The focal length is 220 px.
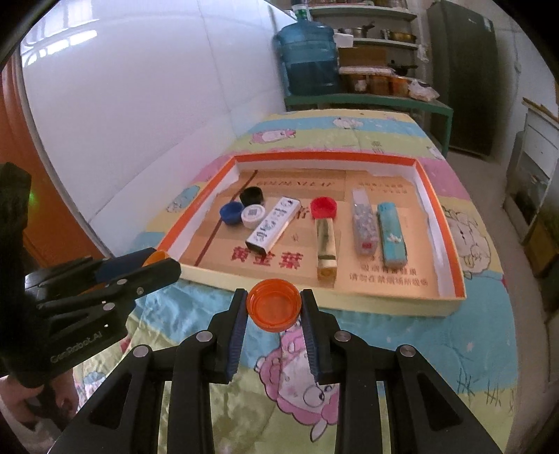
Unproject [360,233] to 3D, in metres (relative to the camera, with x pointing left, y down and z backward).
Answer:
(-0.081, -0.005, -0.193)

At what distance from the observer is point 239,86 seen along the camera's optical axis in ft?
1.698

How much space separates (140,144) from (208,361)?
35.5 centimetres

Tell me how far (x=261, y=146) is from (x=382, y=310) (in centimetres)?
41.6

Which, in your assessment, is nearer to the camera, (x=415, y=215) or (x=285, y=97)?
(x=415, y=215)

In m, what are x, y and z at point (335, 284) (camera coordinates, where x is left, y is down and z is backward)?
(-0.053, 0.041, -0.184)

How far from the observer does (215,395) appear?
0.132 m

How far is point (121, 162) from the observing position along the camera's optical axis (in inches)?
10.04

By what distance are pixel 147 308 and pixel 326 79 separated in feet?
3.507

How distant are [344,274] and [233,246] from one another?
12.4cm

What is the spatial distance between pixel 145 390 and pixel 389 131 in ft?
1.904

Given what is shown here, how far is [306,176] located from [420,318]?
9.78 inches

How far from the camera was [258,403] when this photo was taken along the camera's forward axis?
0.124 m

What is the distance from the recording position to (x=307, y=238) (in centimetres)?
22.6

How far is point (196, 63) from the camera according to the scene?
1.115 feet

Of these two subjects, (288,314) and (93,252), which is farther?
(93,252)

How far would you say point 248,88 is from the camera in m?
0.567

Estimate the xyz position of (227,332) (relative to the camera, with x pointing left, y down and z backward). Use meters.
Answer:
(0.020, 0.039, -0.082)

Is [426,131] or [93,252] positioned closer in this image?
[93,252]

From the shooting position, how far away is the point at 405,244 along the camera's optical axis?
0.195m

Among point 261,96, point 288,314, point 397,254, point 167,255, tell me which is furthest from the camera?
point 261,96

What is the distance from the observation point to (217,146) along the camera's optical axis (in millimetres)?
475

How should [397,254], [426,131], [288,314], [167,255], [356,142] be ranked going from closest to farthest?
[288,314], [167,255], [397,254], [356,142], [426,131]
